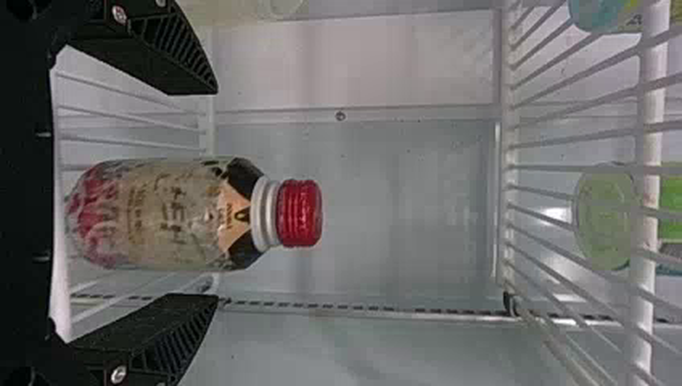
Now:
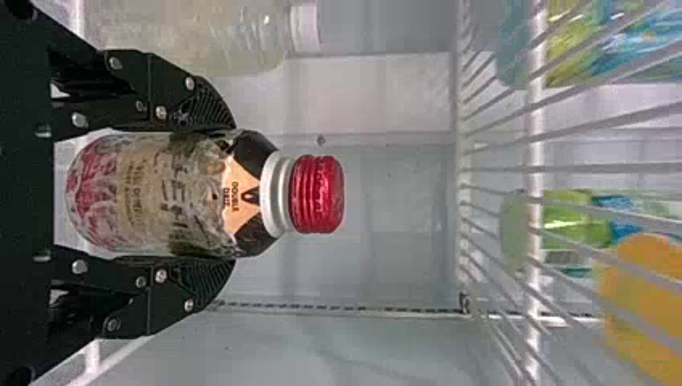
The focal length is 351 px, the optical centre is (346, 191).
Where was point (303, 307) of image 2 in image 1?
[321, 307]
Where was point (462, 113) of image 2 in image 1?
[509, 81]
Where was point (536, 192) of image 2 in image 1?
[653, 159]
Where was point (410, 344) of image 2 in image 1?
[453, 355]
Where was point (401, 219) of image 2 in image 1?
[433, 206]
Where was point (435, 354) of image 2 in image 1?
[486, 368]
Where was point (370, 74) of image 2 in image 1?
[399, 37]
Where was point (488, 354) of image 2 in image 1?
[552, 369]
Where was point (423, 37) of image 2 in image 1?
out of view
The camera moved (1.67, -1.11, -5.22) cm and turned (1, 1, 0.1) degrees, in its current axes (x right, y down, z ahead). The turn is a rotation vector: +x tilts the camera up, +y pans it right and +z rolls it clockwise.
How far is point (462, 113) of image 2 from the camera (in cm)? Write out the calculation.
In image 1: (509, 81)
Lens distortion: small
With the camera's turn undone = (509, 81) rotated by (-1, -1, -0.1) degrees = (501, 88)
Parallax in x = 501 - 462 = 39 px
Pixels from centre = 501 - 346 = 155 px
Depth = (focal length * move right - pixels from centre * move ahead) / parallax = (351 * 1.67 - 155 * (-5.22)) / 39 = (586.17 - (-809.1)) / 39 = 1395.27 / 39 = 35.8 cm
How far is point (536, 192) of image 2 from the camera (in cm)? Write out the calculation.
In image 1: (653, 159)
Lens distortion: small
With the camera's turn undone = (653, 159) rotated by (-1, -1, -0.1) degrees = (642, 165)
Parallax in x = 642 - 536 = 106 px
Pixels from centre = 642 - 346 = 296 px
Depth = (focal length * move right - pixels from centre * move ahead) / parallax = (351 * 1.67 - 296 * (-5.22)) / 106 = (586.17 - (-1545.12)) / 106 = 2131.29 / 106 = 20.1 cm
